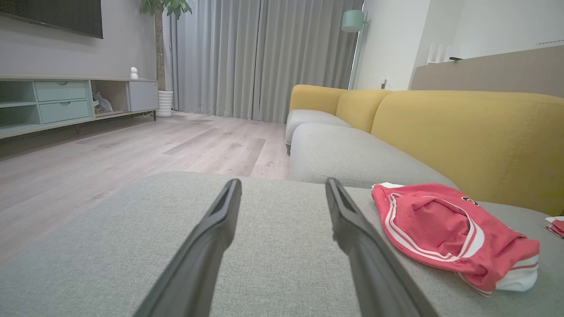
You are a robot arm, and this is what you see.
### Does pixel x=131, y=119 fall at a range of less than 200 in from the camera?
Yes.

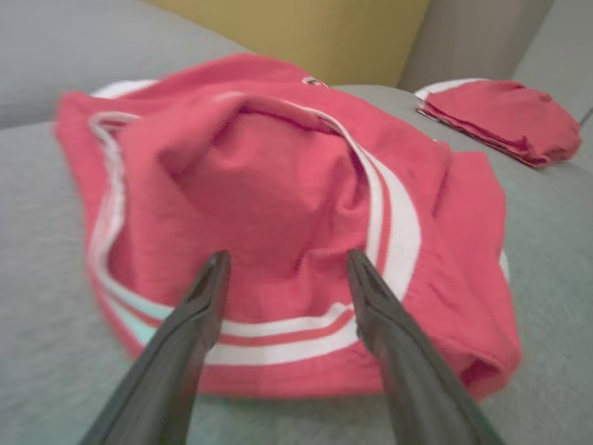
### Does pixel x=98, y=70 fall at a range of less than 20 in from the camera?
Yes.

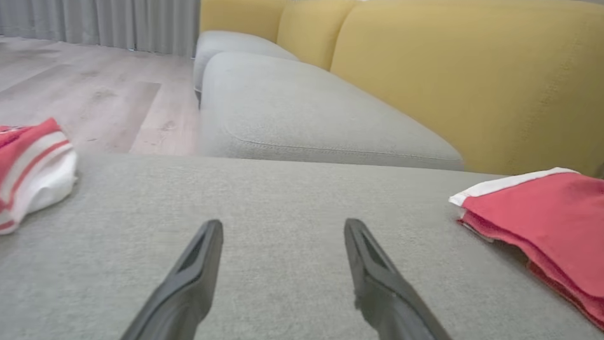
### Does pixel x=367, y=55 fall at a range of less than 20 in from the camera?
No.

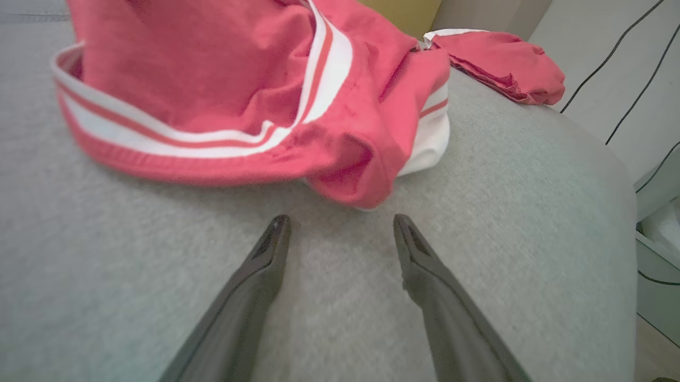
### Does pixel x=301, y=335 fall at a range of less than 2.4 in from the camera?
No.

